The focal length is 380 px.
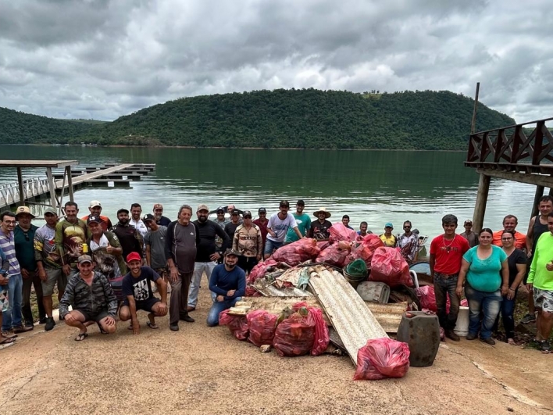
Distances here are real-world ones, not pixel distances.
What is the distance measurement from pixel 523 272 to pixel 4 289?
6823mm

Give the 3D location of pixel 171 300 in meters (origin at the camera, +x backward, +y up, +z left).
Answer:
(-5.33, -1.32, 1.49)

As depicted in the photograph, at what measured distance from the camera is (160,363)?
4.12 m

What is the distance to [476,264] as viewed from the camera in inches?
198

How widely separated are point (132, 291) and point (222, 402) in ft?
7.77

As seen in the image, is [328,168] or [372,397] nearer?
[372,397]

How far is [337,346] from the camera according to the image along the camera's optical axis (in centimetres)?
434

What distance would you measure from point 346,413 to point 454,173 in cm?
5037

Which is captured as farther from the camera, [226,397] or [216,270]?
[216,270]

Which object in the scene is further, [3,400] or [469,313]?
[469,313]

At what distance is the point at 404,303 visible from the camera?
5.14m

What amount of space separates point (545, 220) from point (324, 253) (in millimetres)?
3347

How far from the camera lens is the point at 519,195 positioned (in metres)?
30.1

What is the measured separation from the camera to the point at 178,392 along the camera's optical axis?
11.4 feet

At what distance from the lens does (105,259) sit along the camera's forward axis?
216 inches

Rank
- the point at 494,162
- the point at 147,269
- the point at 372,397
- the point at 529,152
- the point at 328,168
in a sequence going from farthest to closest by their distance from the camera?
1. the point at 328,168
2. the point at 494,162
3. the point at 529,152
4. the point at 147,269
5. the point at 372,397

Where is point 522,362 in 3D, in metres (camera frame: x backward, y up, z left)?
(-4.76, -1.96, -3.11)

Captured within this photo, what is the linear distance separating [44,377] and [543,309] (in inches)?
232

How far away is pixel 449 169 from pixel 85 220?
185 feet

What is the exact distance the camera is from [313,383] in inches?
140

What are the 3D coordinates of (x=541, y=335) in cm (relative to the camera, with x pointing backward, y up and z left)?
(-517, -176, -365)

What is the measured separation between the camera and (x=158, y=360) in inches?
165

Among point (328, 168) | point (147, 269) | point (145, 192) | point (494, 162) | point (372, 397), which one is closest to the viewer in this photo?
point (372, 397)
